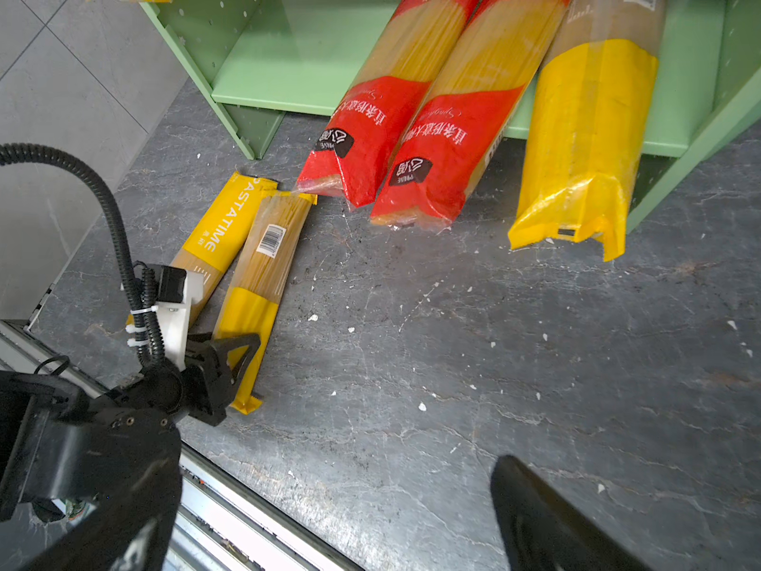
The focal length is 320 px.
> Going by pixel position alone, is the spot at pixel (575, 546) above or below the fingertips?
below
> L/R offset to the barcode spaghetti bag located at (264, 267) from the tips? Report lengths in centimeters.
left 10.2
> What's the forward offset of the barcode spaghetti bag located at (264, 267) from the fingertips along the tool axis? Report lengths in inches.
12.5
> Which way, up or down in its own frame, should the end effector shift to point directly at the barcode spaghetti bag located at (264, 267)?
down
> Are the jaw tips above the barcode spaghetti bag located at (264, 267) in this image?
no
